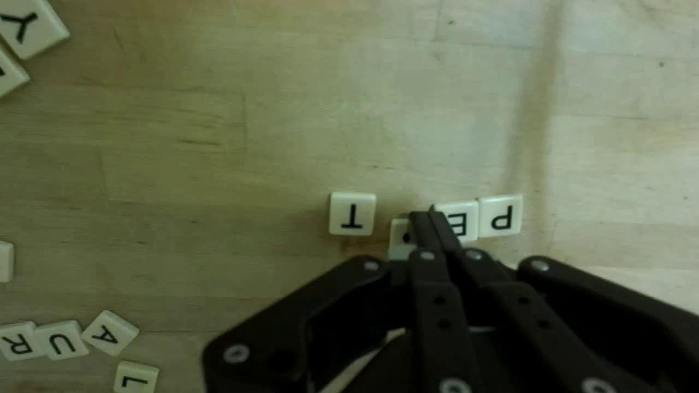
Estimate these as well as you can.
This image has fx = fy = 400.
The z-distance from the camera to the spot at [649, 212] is 7.0 inches.
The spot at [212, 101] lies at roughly 5.9 inches from the camera.
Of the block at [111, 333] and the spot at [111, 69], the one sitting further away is the block at [111, 333].
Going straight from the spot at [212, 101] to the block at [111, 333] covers 4.7 inches.
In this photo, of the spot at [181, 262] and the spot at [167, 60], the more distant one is the spot at [181, 262].
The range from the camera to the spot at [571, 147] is 6.5 inches.
